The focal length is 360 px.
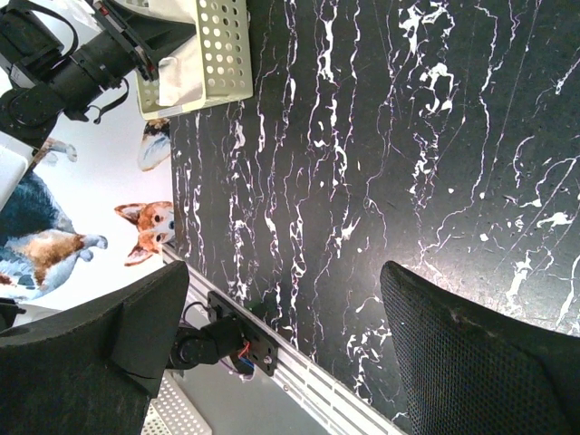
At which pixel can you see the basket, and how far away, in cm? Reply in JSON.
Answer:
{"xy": [222, 45], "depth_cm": 43.6}

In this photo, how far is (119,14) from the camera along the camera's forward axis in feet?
1.47

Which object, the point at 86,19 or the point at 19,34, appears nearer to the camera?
the point at 19,34

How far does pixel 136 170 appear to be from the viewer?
0.74m

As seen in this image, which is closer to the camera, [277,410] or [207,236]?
[277,410]

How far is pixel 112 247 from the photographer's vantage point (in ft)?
2.48

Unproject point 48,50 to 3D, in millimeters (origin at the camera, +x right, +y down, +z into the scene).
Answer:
(-290, -205, 420)

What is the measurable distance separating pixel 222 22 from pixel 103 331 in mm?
446

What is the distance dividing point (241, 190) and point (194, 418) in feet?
2.05

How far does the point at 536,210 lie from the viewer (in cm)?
27.1

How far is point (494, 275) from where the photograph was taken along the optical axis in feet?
0.99

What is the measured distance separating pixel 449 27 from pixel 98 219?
0.69 meters

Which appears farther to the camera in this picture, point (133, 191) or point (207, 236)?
point (133, 191)

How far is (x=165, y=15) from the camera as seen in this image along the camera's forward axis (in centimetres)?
48.1

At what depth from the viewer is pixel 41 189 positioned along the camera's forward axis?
0.63 metres

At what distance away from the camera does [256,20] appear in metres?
0.46

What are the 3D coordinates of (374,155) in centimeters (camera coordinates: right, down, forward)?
(8.7, -6.8, 36.7)

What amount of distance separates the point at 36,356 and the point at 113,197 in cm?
74.4
